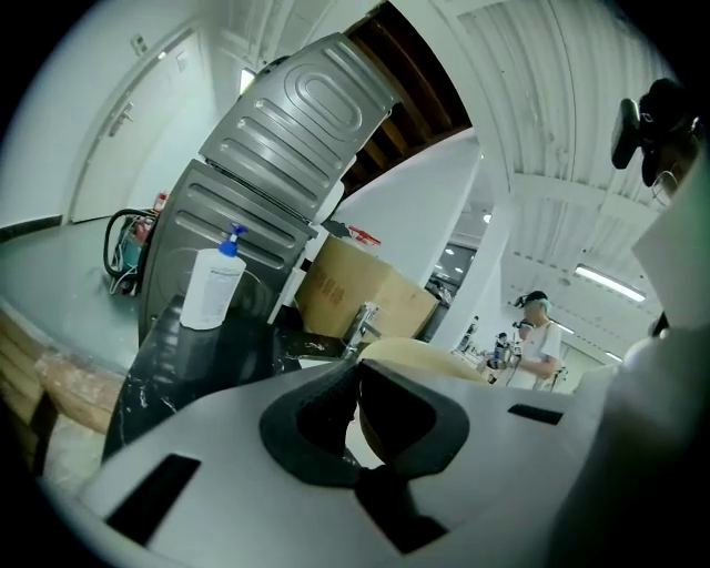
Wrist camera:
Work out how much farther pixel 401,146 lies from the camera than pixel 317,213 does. About 79.3 centimeters.
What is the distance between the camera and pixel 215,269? 22.3 centimeters from the camera.
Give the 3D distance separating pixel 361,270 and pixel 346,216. That's roughly 173.7 centimeters.
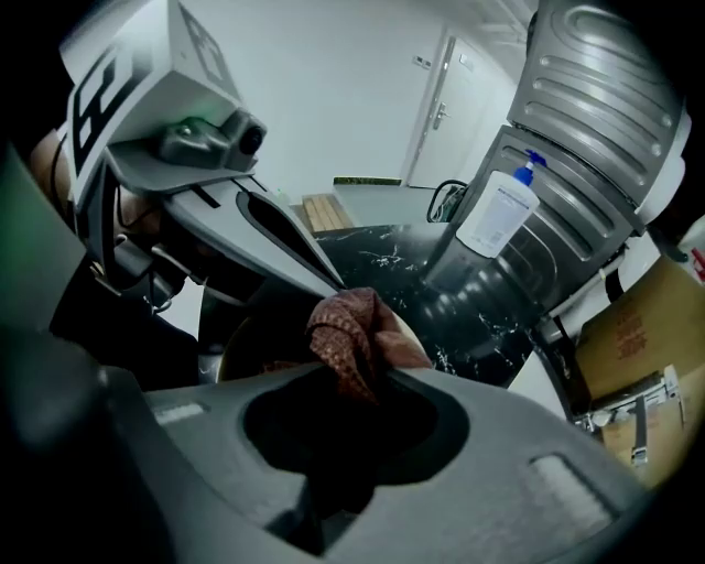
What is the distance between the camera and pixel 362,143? 149.1 centimeters from the camera.
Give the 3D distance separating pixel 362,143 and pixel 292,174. That's roughly 81.3 centimeters.
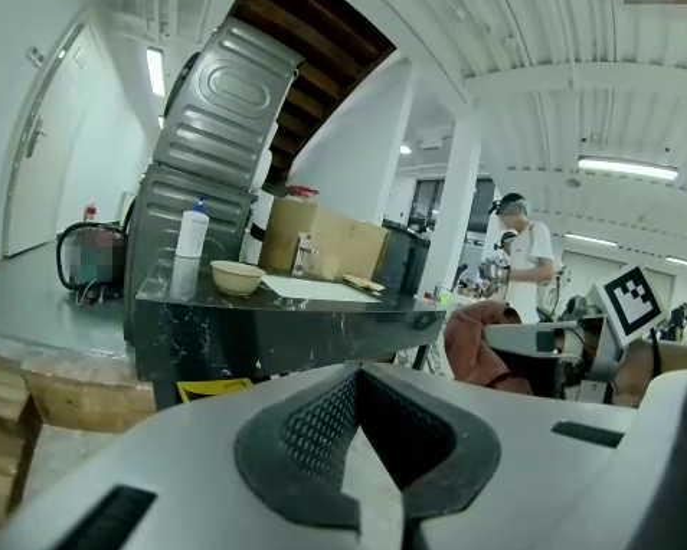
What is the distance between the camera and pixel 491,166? 250.1 centimeters from the camera.
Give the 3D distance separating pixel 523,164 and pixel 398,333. That's roughly 365.4 centimeters.
